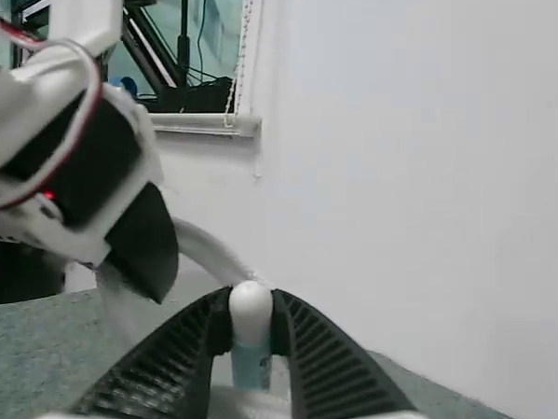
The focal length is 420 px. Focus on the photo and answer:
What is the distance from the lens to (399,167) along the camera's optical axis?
490 mm

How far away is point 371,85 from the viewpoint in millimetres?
510

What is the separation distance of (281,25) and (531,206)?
40.7 cm

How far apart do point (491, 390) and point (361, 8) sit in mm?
450

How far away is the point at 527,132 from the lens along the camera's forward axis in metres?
0.396

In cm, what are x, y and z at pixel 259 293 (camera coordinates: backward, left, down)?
(-12.1, 0.6, 2.4)

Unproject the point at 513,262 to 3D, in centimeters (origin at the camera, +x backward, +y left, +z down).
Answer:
(-40.8, -22.8, 5.2)

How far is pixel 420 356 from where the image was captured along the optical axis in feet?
1.567

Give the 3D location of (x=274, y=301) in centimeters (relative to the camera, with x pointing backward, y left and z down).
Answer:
(-12.5, 0.1, 2.7)

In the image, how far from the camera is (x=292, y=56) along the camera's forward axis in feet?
1.950

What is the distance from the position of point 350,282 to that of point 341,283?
0.051 feet

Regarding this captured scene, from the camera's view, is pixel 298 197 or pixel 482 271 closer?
pixel 482 271

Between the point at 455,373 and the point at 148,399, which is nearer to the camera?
the point at 148,399

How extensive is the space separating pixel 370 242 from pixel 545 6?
11.60 inches

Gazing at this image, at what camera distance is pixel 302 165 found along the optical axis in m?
0.595

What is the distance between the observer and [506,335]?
0.416 m

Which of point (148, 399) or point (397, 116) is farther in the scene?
point (397, 116)

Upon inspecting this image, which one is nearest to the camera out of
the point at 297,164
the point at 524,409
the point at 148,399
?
the point at 148,399

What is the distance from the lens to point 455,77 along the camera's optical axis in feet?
1.445

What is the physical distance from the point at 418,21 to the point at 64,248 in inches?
17.59

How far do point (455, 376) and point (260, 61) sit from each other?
497 mm

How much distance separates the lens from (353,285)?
53.8 centimetres

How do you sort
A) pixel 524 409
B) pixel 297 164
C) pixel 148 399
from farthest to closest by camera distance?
pixel 297 164, pixel 524 409, pixel 148 399
